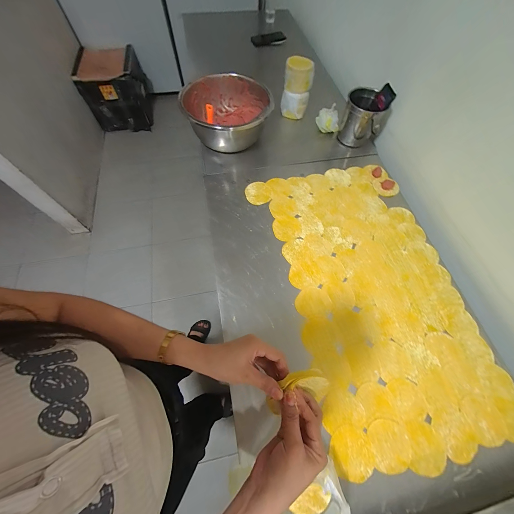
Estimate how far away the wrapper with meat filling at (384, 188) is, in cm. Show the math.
Opposite edges: (373, 187), (399, 187)
True span: about 8.2 cm
Span in pixels = 399 - 373 = 26 px
Focal length: about 230 px
Distance = focal length * true span / span in pixels = 230 * 8.2 / 26 = 72.5 cm
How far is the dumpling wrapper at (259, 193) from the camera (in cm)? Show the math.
Opposite edges: (244, 193), (270, 193)
True span: about 8.1 cm
Span in pixels = 270 - 244 = 26 px
Distance = focal length * true span / span in pixels = 230 * 8.1 / 26 = 71.7 cm
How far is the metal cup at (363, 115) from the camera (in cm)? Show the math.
Opposite edges: (386, 83), (360, 146)
True span: about 23.3 cm
Span in pixels = sqrt((386 - 360)^2 + (146 - 83)^2) = 68 px
Distance = focal length * true span / span in pixels = 230 * 23.3 / 68 = 78.8 cm
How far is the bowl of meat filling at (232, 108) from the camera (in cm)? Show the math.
Opposite edges: (180, 105), (274, 105)
True span: about 31.7 cm
Span in pixels = 274 - 180 = 94 px
Distance = focal length * true span / span in pixels = 230 * 31.7 / 94 = 77.6 cm
